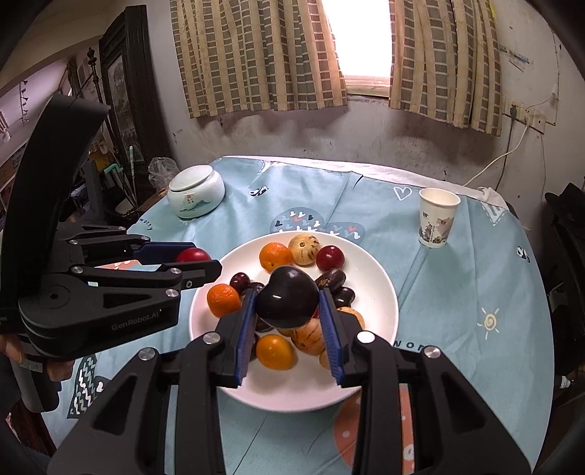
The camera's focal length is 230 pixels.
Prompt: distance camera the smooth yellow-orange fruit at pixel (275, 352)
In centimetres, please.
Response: 20.6 cm

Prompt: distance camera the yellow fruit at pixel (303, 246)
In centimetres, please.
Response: 31.6 cm

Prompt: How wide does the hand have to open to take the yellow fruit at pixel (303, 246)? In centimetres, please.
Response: 4.2 cm

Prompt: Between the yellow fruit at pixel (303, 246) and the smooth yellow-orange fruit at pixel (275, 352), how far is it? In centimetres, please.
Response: 15.5 cm

